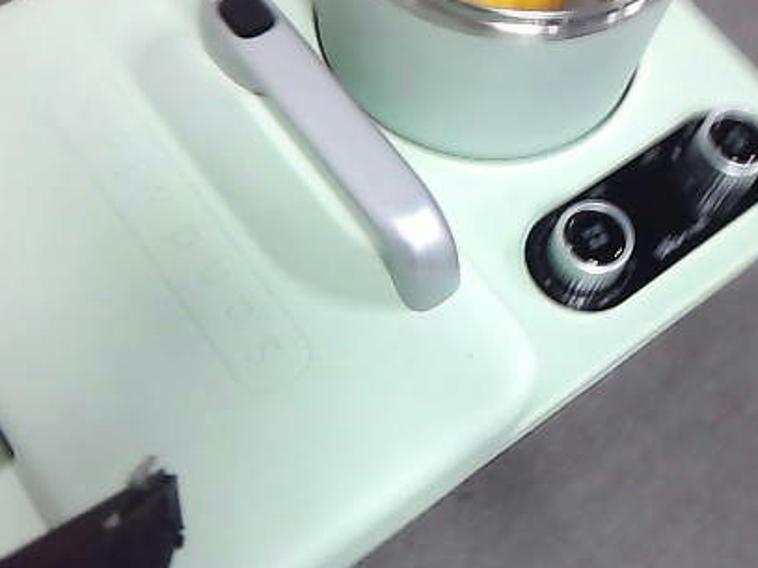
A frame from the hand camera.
Measured from the fingertips in the gripper frame, the curved grey griddle handle lies 53 mm to the left, 17 mm up and 184 mm forward.
The separation between the fingertips and the wide flat mint-green griddle cover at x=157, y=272 measures 220 mm.
